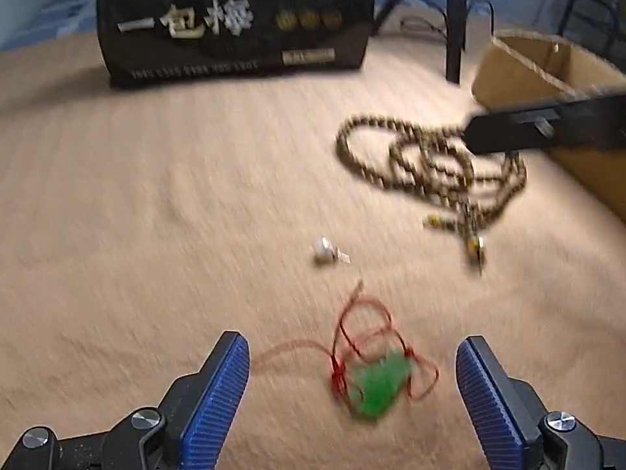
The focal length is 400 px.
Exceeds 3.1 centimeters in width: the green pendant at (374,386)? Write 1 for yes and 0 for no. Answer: 0
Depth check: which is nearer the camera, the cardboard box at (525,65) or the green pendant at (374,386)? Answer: the green pendant
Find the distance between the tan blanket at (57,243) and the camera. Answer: 17.2 centimeters
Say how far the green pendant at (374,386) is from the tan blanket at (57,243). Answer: 17.6 centimeters
